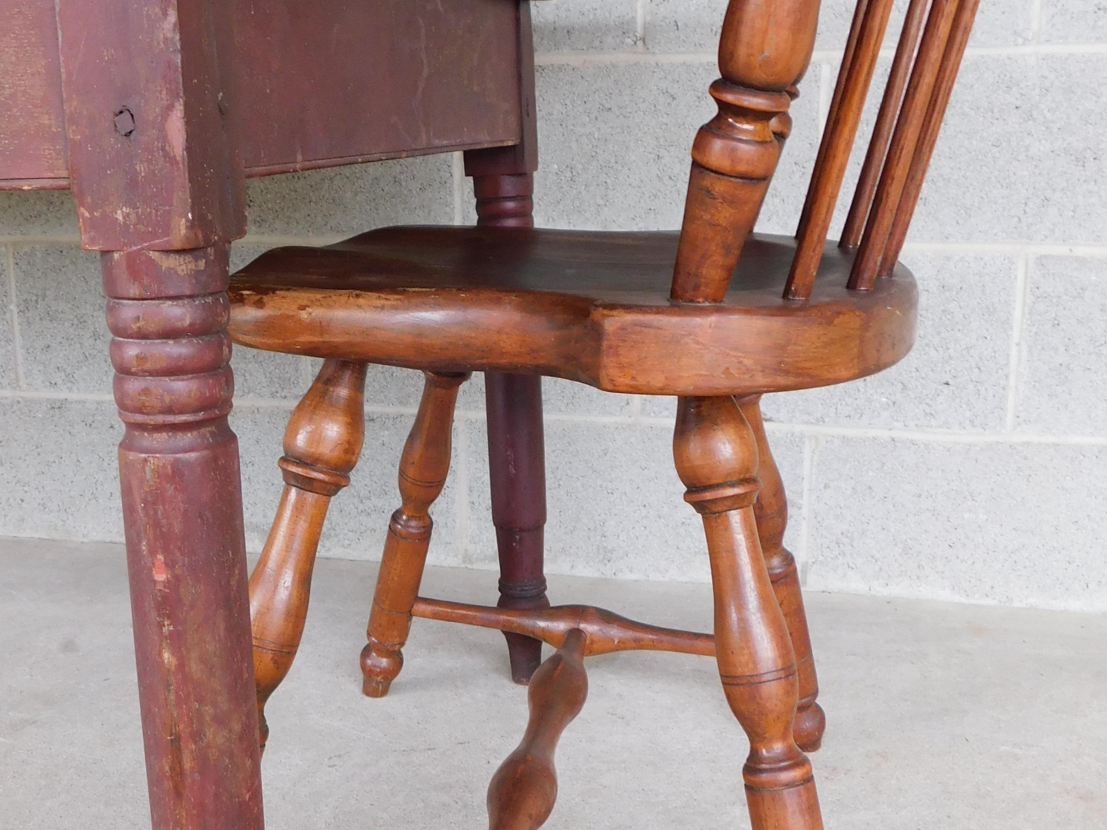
how far away is the chair seat seen at <569, 310> from the desk foot seen at <190, 691>
Options: 17.9 centimeters | 48.3 centimeters | 10.9 centimeters | 29.4 centimeters
Answer:
29.4 centimeters
How much distance separates the camera from the desk foot seen at <190, 691>?
Options: 31.2 centimeters | 88.6 centimeters | 52.6 centimeters
Answer:
88.6 centimeters
What distance is the chair seat seen at <569, 310> from the camera at?
Options: 51.9 centimeters | 28.0 centimeters | 96.2 centimeters | 178.3 centimeters
Answer:
96.2 centimeters
Could you check if the turned chair leg seen at <772, 755> is closer to the camera than 200 centimeters?
Options: Yes | No
Answer:
Yes
